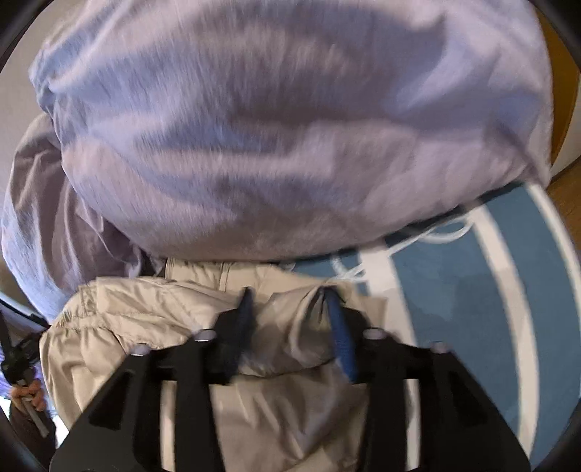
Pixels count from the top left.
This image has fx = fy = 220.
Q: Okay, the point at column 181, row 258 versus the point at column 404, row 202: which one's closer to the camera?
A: the point at column 404, row 202
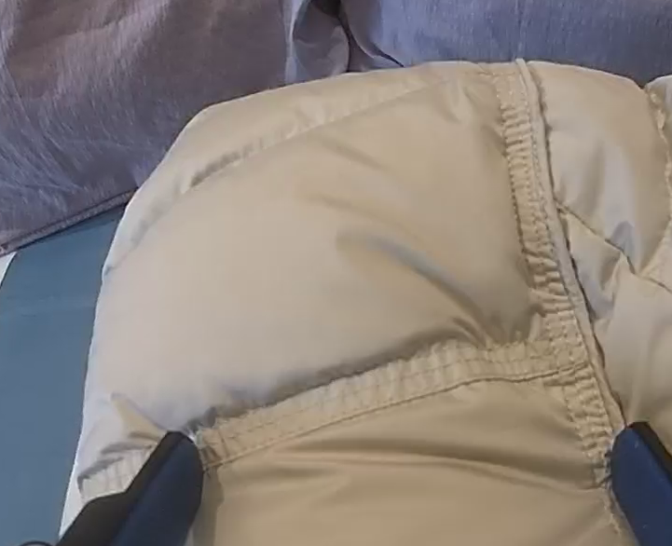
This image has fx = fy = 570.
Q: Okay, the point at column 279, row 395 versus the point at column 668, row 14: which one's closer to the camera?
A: the point at column 279, row 395
